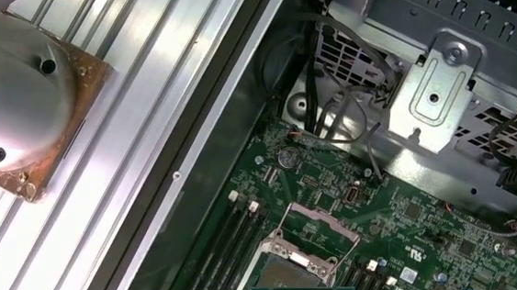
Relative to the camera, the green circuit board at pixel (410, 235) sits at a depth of 13.0 inches.
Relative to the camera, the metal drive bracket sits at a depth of 10.1 inches.
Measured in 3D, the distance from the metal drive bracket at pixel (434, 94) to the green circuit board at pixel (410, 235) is 5.2 inches.
